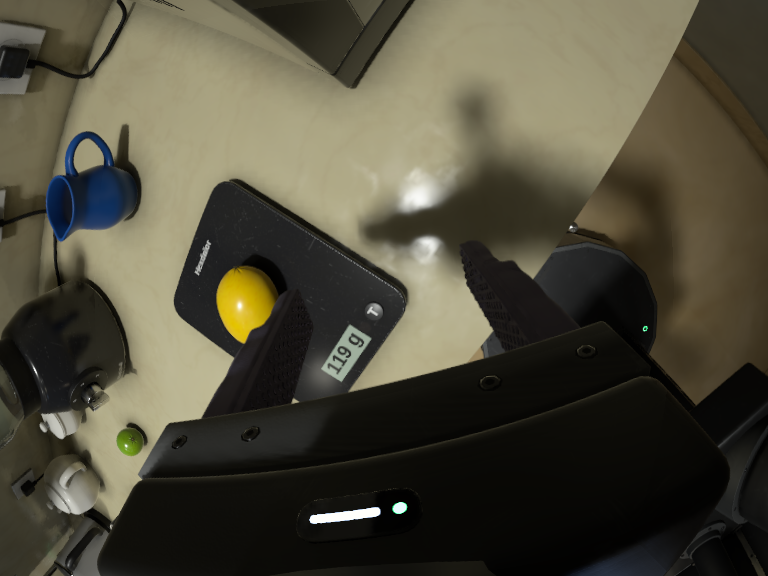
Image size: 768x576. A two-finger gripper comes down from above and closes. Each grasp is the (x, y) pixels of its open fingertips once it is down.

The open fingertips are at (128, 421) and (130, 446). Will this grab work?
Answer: Yes

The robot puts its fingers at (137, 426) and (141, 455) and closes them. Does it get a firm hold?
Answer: Yes

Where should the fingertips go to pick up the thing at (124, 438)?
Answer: [[121, 422], [148, 453]]

